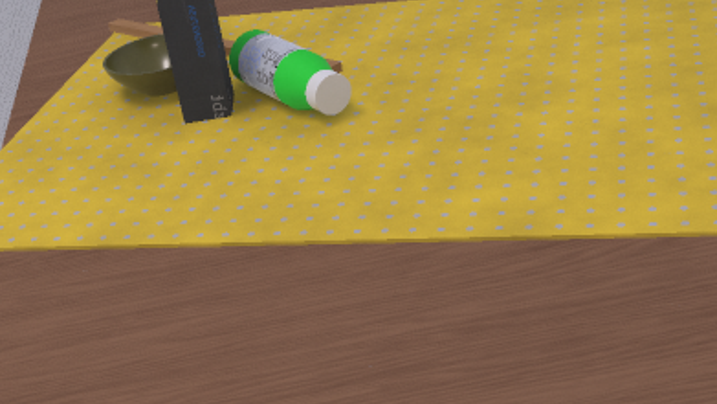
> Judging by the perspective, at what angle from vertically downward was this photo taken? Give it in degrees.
62 degrees
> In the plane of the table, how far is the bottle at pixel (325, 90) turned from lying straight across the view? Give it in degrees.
56 degrees
